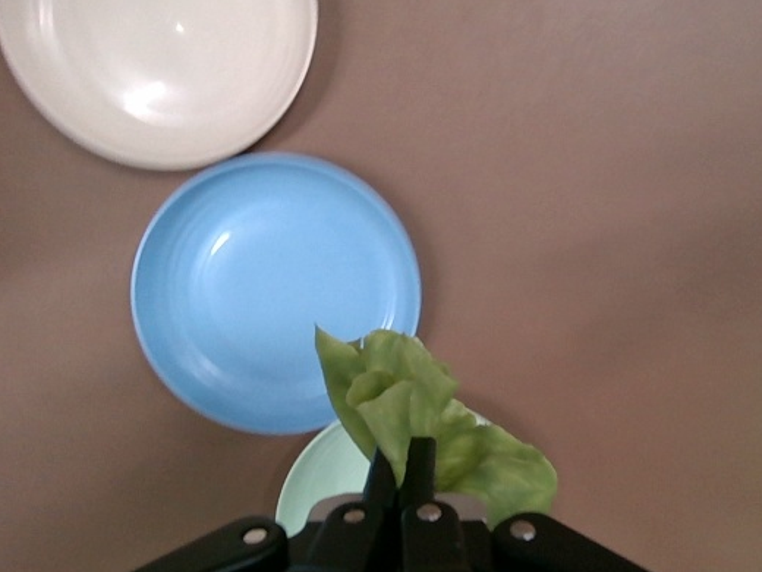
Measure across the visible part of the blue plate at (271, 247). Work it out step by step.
Physical size ≈ 19.3 cm
Edges: (175, 392), (365, 184)
Size in the image = √((365 - 175)² + (392 - 184)²) = 282 px
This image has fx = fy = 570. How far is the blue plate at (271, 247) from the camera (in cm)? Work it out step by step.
Distance = focal length · physical size / size in the image = 570 · 19.3 / 282 = 39.0 cm
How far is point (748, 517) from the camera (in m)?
0.462
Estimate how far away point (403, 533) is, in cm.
10.8
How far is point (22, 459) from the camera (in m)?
0.407
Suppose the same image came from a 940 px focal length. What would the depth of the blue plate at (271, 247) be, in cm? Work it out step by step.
Distance = focal length · physical size / size in the image = 940 · 19.3 / 282 = 64.3 cm
